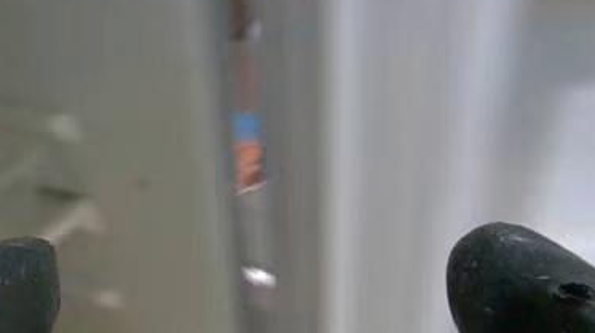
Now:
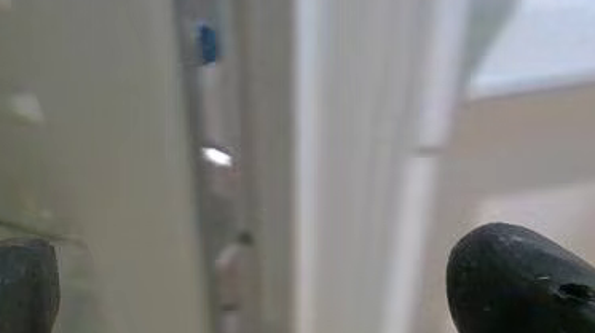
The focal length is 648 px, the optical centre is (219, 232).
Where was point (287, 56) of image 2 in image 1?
[317, 309]
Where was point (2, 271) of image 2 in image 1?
on the gripper
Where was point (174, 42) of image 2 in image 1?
[228, 280]
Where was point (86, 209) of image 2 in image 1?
out of view
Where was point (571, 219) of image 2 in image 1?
out of view
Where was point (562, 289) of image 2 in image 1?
on the gripper
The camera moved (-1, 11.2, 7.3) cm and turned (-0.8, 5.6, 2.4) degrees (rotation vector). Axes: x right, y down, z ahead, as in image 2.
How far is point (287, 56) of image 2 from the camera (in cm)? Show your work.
Same point in image 1: (317, 309)
Lens distortion: small
With the camera's turn undone = (317, 309) rotated by (0.8, -5.6, -2.4) degrees = (256, 296)
Disparity in y = 296 - 56 = 240 px
Pixels from centre = 296 - 232 = 64 px
Depth = (focal length * move down - pixels from centre * move ahead) / disparity = (648 * 11.2 - 64 * 7.3) / 240 = (7257.6 - 467.2) / 240 = 6790.4 / 240 = 28.3 cm
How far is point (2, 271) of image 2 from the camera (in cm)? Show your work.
Same point in image 1: it moves with the camera, so can't triangulate
Depth ≈ 8.0 cm
